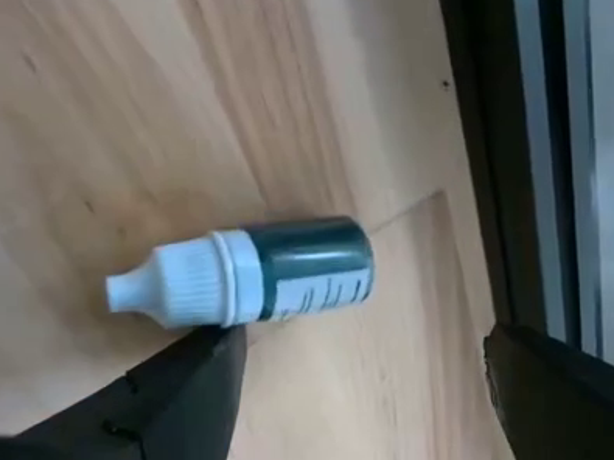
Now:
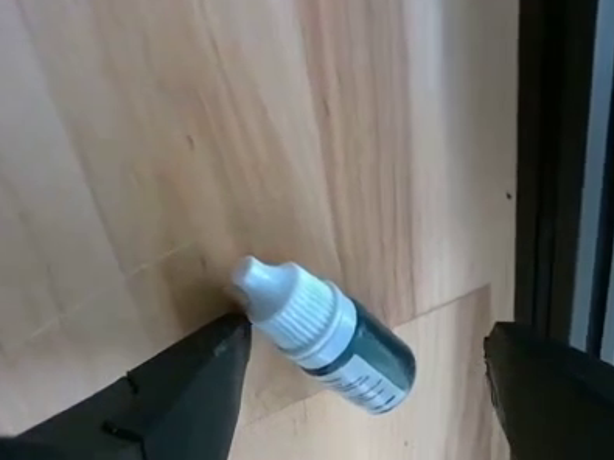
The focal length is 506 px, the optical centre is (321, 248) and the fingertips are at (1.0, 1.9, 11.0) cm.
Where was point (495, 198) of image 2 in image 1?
[429, 91]
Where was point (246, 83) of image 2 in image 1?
out of view
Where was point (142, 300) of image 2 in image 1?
[25, 260]
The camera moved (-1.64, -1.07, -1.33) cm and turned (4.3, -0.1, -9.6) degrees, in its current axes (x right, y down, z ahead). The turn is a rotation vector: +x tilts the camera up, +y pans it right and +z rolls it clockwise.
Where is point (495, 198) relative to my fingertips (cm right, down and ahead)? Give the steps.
In image 1: (429, 91)
Lens distortion: small
With the camera's turn undone = (429, 91) rotated by (-4.3, 0.1, 9.6) degrees = (449, 151)
Disparity in y = 151 − 198 = -47 px
Pixels from centre = 151 − 248 = -97 px
Depth = (focal length × move down − pixels from centre × move ahead) ÷ disparity = (506 × (-1.07) − (-97) × (-1.33)) ÷ (-47) = (-541.42 − 129.01) ÷ (-47) = -670.43 ÷ (-47) = 14.3 cm
Right of the camera = (x − centre x) × depth ÷ focal length = (495 − 321) × 14.3 ÷ 506 = 4.9 cm
Down from the camera = (y − centre y) × depth ÷ focal length = (198 − 248) × 14.3 ÷ 506 = -1.4 cm
Offset = (right, down, depth) − fingertips = (4.9, -1.4, 14.3) − (1.0, 1.9, 11.0) = (3.9, -3.3, 3.3) cm
Between the fingers? no
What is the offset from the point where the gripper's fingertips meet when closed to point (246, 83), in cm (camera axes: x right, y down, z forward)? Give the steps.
In image 1: out of view, so can't triangulate
Estimated depth ≈ 9.6 cm
Right of the camera = (x − centre x) × depth ÷ focal length = (246 − 321) × 9.6 ÷ 506 = -1.4 cm
Down from the camera = (y − centre y) × depth ÷ focal length = (83 − 248) × 9.6 ÷ 506 = -3.1 cm
Offset = (right, down, depth) − fingertips = (-1.4, -3.1, 9.6) − (1.0, 1.9, 11.0) = (-2.4, -5.0, -1.4) cm
Between the fingers? no
